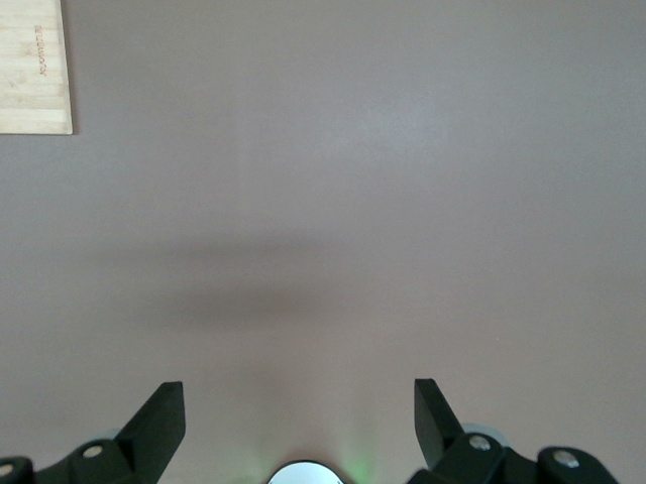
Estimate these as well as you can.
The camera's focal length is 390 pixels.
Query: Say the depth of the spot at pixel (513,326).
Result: 66.0 cm
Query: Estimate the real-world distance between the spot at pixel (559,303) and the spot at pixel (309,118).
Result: 51.4 cm
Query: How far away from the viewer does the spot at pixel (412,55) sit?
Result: 58.8 cm
